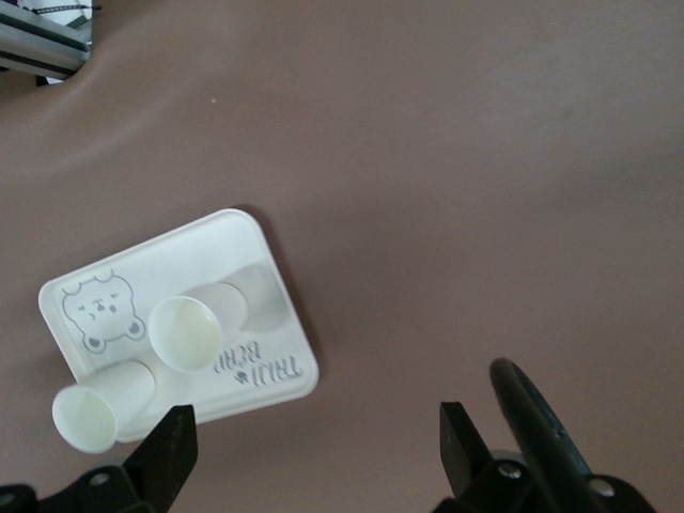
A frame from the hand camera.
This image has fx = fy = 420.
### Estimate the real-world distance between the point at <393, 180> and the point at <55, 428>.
About 56cm

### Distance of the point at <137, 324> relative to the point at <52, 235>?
About 15cm

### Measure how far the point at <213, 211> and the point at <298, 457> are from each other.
About 31cm

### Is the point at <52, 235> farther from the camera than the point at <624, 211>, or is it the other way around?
The point at <52, 235>

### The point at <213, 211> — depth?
About 44cm

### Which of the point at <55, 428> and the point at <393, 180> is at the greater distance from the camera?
The point at <55, 428>

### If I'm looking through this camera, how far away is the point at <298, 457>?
About 49cm

